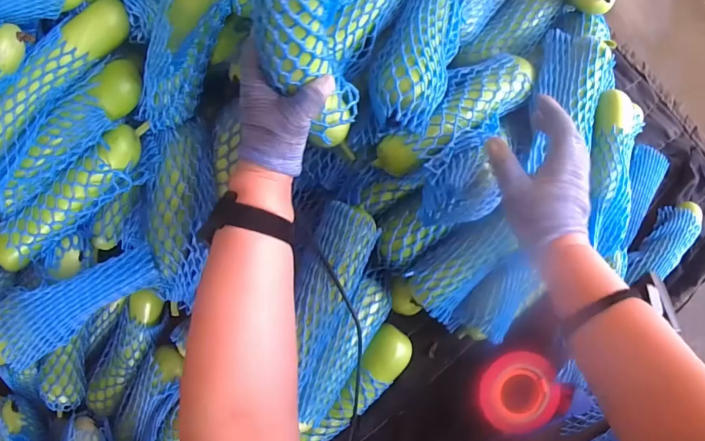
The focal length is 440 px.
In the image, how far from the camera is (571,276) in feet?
1.130

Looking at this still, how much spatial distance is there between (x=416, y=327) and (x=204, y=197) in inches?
13.20

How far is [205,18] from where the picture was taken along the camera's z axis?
0.353 meters

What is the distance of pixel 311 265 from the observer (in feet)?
1.590

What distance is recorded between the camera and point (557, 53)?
1.636 ft

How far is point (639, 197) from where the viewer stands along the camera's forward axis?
620mm

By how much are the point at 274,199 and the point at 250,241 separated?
0.045m

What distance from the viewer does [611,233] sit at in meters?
0.526

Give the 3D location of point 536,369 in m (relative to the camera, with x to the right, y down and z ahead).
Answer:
(0.246, 0.208, 0.543)

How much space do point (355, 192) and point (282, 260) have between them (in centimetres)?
16.0

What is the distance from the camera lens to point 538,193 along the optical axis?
354mm

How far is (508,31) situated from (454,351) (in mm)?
462

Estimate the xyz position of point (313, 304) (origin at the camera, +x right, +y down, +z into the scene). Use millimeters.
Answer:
(-44, 88, 472)

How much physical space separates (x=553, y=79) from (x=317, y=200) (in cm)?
33.7

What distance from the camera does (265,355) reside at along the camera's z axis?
0.349 m

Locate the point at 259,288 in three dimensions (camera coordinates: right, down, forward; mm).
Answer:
(-79, 54, 359)

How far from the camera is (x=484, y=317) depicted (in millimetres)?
530
